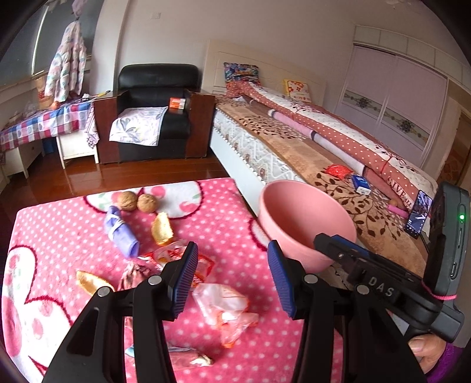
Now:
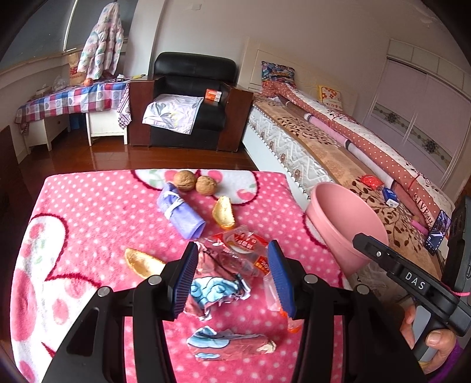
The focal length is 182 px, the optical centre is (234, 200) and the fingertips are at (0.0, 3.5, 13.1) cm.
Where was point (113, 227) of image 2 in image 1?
[70, 252]
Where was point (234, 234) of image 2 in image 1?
[167, 250]
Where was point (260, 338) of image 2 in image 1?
[189, 352]
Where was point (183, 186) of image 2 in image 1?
[125, 207]
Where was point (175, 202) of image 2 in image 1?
[115, 224]
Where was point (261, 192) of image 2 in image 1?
[205, 201]
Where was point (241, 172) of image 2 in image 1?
[185, 184]
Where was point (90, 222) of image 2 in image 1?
[53, 249]
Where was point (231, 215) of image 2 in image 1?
[170, 230]
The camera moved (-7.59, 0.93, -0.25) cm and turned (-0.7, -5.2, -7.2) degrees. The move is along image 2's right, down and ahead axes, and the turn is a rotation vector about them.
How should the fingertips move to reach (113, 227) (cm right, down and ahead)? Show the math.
In image 1: (70, 252)
Lens distortion: too large to triangulate
Depth by eye ≈ 21.3 cm
Right of the camera ≈ -17.0 cm
Down from the camera ≈ 3.8 cm
From the fingertips = (right, down, depth) − fingertips = (-17.0, 3.8, 21.3) − (0.0, 3.5, 13.1) = (-17.0, 0.3, 8.2) cm
Is that point where the fingertips would close? no
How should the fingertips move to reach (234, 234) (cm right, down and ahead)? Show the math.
In image 1: (167, 250)
Lens distortion: too large to triangulate
Depth by eye ≈ 23.4 cm
Right of the camera = (x − centre x) × depth / focal length = (234 − 234) × 23.4 / 182 = 0.0 cm
Down from the camera = (y − centre y) × depth / focal length = (234 − 200) × 23.4 / 182 = 4.4 cm
From the fingertips = (right, down, depth) − fingertips = (0.0, 4.4, 23.4) − (0.0, 3.5, 13.1) = (0.0, 0.9, 10.3) cm
Is that point where the fingertips would close? no
